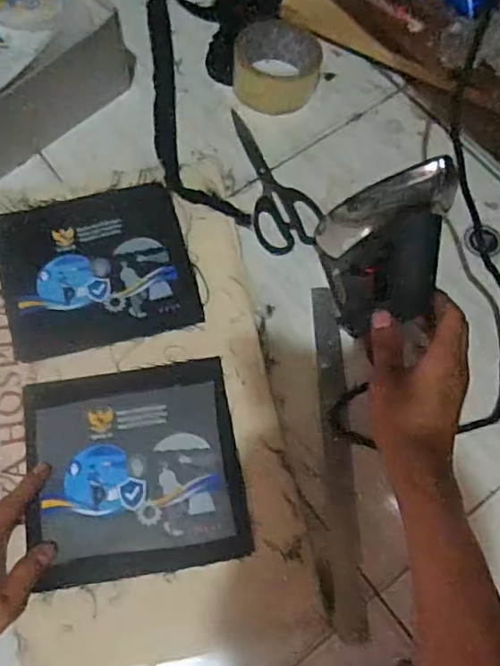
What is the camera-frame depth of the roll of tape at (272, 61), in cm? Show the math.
Edges: (277, 18), (277, 116)
Actual size across the line of sight ≈ 11.4 cm
Size in pixels = 116 - 18 = 98 px
Focal length ≈ 600 px
Distance = focal length * actual size / size in pixels = 600 * 11.4 / 98 = 69.8 cm
